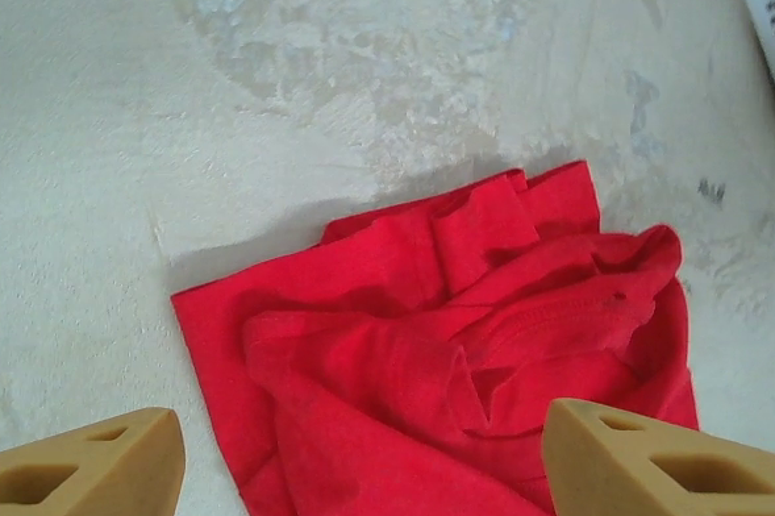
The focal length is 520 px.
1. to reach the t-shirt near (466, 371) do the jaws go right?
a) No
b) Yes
b
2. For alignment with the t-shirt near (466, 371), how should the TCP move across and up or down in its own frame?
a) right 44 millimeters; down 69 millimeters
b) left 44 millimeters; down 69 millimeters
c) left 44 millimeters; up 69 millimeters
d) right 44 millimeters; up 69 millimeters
a
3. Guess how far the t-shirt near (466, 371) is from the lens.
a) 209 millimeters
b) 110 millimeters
a
